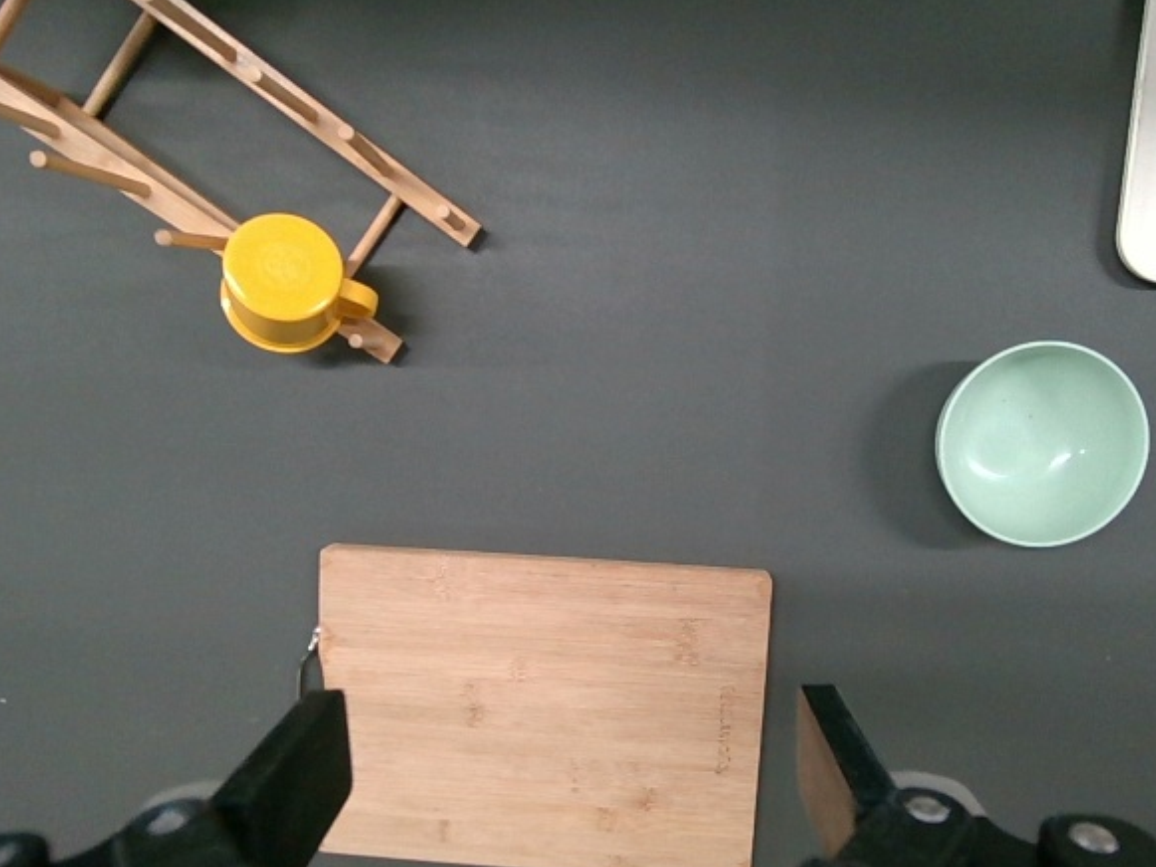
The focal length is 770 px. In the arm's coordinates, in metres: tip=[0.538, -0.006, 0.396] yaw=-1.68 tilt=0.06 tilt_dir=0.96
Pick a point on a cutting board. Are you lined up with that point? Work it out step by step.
Cutting board: pixel (554, 710)
Where the gripper would land: (639, 498)
Offset right in the picture ≈ -0.064 m
Offset up in the picture ≈ -0.156 m
Picture right, in the arm's axes = (cos(yaw), sin(yaw)) = (cos(-1.68), sin(-1.68)) = (-0.109, -0.994)
Picture up, in the arm's axes = (-sin(yaw), cos(yaw)) = (0.994, -0.109)
Move = offset right × picture right + offset up × picture up = -0.064 × (-0.109, -0.994) + (-0.156) × (0.994, -0.109) = (-0.148, 0.081) m
New position = tip + move = (0.538, -0.006) + (-0.148, 0.081) = (0.390, 0.075) m
Length of the move = √((-0.148)² + 0.081²) = 0.169 m
Lined up (within 0.02 m)? 0.169 ≥ 0.02, so no
